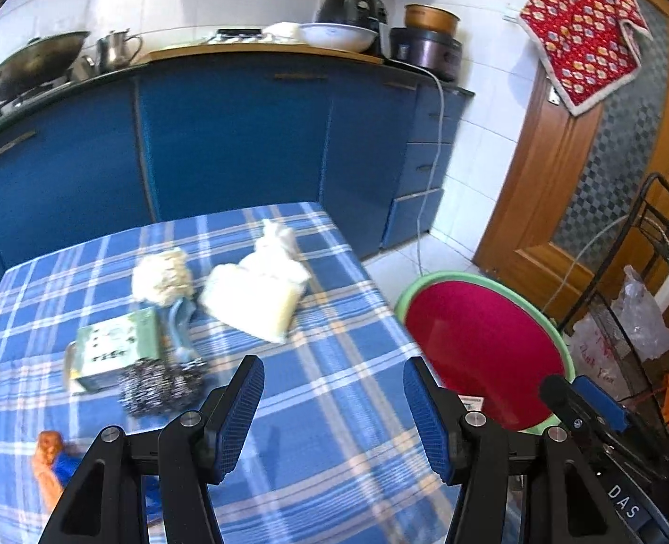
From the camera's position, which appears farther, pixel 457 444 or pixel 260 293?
pixel 260 293

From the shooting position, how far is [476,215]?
1277 mm

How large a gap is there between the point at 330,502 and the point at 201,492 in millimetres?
141

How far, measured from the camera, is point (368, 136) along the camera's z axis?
830mm

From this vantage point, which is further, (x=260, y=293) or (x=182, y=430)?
(x=260, y=293)

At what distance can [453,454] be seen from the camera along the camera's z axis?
0.06 meters

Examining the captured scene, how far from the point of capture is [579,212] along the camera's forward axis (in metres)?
0.84

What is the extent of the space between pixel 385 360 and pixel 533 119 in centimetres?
116.4

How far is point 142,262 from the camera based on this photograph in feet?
0.77

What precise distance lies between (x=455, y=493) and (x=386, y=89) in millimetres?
935

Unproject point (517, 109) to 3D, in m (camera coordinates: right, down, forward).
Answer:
(0.760, -0.692, 0.901)

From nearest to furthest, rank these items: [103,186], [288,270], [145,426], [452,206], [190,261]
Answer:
1. [145,426]
2. [288,270]
3. [190,261]
4. [103,186]
5. [452,206]

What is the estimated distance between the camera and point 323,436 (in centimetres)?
18.1

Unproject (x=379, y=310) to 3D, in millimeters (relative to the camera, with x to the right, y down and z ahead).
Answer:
(44, 37, 280)

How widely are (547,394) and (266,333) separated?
0.21 m

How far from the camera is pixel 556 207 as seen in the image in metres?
0.90

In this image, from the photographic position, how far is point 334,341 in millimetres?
247

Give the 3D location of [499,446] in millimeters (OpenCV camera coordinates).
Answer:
(44, 46, 58)

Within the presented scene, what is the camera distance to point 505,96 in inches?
35.91

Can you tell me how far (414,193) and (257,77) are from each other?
0.86m

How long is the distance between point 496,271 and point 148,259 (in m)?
1.36

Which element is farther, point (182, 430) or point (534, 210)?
point (534, 210)

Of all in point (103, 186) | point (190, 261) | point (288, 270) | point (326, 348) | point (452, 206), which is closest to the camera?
point (326, 348)
